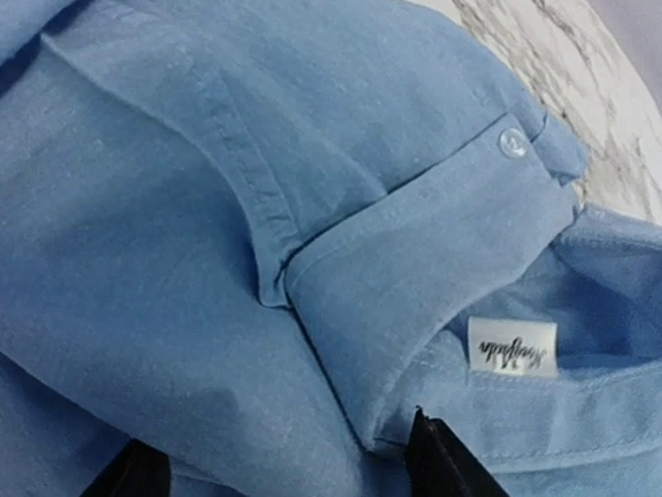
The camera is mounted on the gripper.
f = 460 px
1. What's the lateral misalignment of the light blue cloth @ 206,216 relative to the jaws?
18 mm to the left.
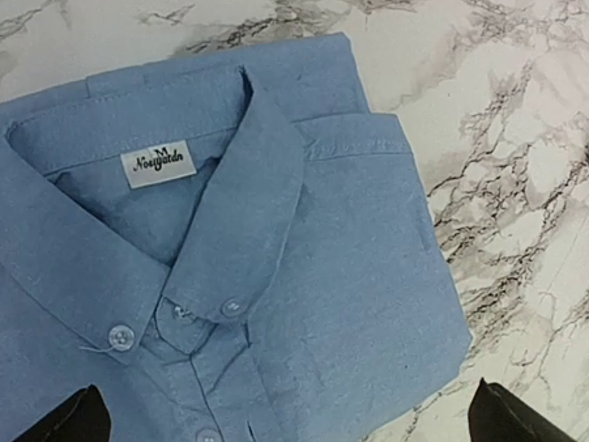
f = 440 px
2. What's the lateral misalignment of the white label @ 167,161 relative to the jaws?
57 mm to the left.
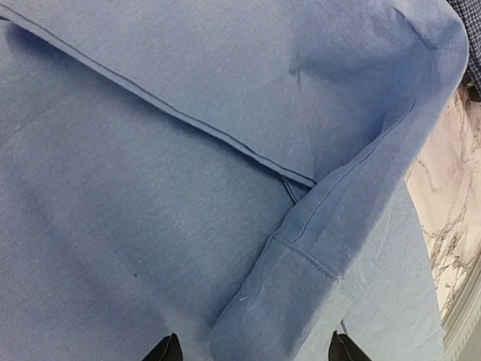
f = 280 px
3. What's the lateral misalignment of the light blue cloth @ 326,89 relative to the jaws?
41 mm to the right.
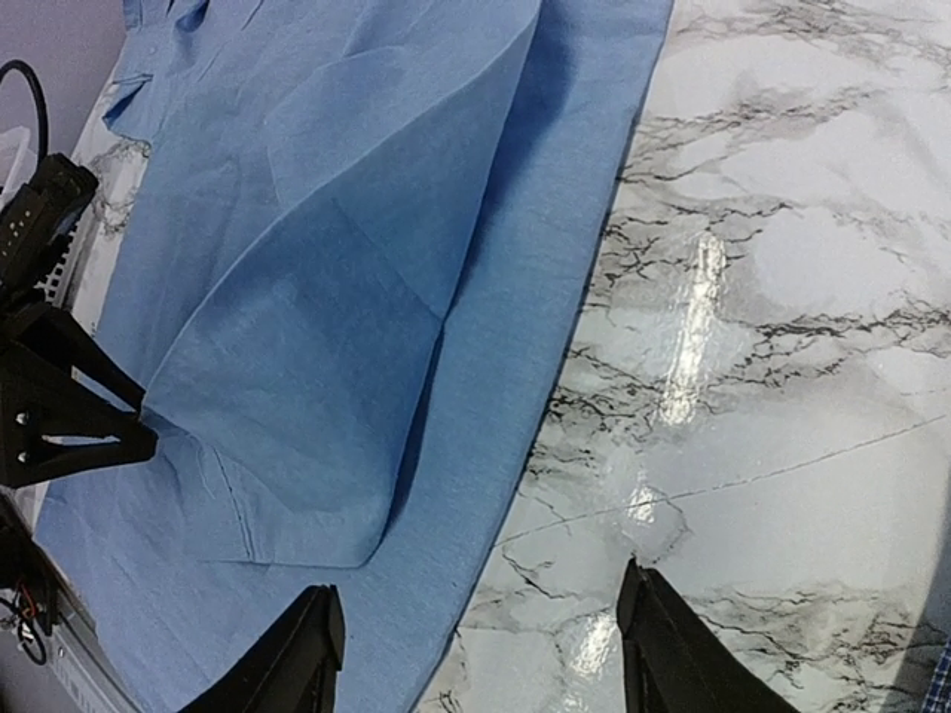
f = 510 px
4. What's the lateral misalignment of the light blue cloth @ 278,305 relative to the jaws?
62 mm to the left.
